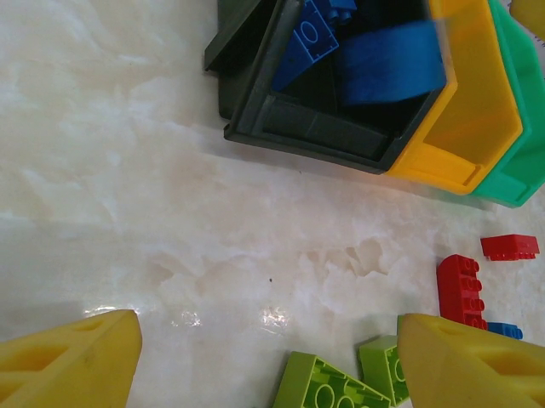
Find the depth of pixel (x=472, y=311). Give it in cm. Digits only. 27.1
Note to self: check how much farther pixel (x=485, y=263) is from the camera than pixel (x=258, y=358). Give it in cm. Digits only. 18.0
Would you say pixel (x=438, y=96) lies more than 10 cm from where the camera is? Yes.
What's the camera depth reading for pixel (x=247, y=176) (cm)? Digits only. 19.5
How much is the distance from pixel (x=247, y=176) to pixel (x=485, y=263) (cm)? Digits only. 30.0
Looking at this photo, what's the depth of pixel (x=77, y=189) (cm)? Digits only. 14.1
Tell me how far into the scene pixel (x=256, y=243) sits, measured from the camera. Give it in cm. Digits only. 18.7
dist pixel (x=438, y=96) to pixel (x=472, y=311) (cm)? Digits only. 18.1
